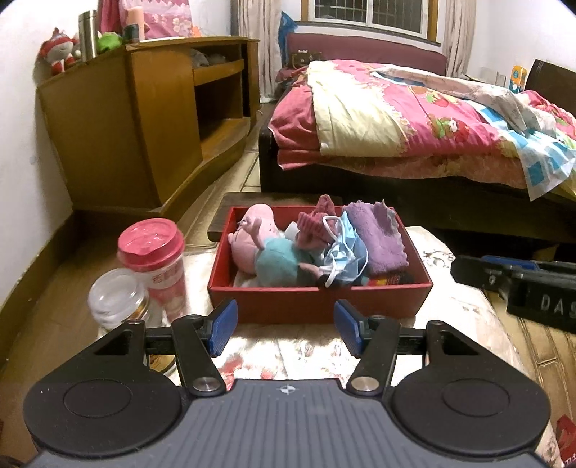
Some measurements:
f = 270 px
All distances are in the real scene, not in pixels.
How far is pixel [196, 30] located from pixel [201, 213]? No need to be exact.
1.39 m

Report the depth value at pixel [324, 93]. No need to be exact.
0.55 m

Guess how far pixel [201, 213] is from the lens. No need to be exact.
0.98 m

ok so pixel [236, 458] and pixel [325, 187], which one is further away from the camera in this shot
pixel [325, 187]

